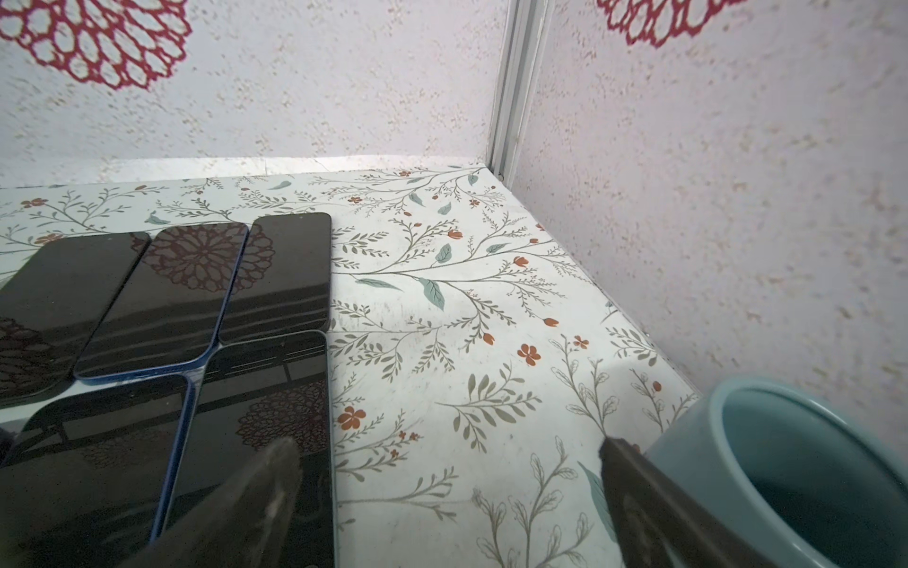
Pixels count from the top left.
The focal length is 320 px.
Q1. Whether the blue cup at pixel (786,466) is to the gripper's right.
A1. Yes

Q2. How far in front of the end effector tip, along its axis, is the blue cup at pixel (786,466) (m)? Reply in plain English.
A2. About 0.039 m along the axis.

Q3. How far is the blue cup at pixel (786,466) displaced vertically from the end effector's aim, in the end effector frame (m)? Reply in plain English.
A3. Target offset 0.058 m down.

